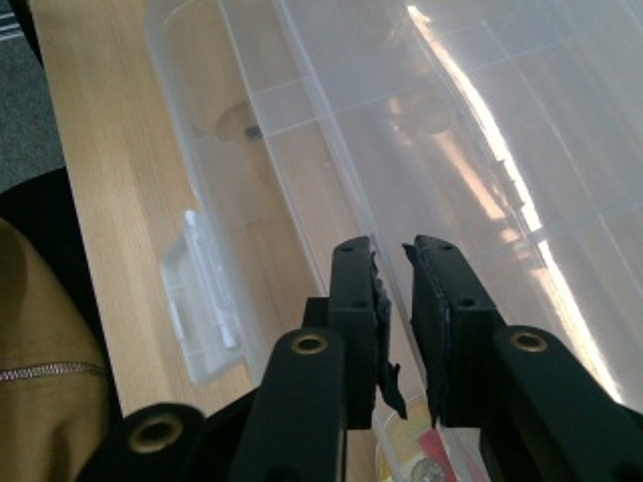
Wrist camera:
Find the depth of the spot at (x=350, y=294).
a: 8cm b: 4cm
a
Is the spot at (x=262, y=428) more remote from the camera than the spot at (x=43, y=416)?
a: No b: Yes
a
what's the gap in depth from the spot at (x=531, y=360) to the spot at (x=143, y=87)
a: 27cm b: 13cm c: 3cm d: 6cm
a
